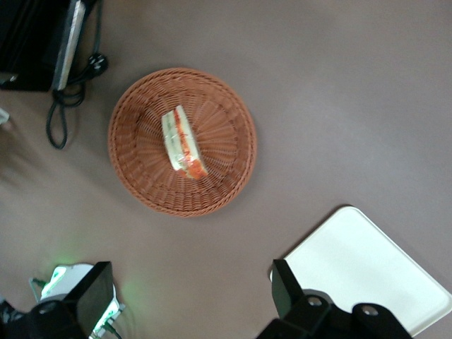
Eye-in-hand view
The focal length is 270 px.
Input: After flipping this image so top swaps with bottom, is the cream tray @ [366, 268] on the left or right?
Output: Right.
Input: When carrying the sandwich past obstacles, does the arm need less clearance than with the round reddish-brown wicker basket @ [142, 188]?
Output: Yes.
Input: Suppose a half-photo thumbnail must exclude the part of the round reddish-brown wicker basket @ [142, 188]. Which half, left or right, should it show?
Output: Right.
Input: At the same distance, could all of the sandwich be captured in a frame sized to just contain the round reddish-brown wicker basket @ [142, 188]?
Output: Yes.
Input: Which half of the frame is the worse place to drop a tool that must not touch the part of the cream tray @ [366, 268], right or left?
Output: Right.
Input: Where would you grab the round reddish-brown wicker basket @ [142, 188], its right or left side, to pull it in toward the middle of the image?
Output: Right.
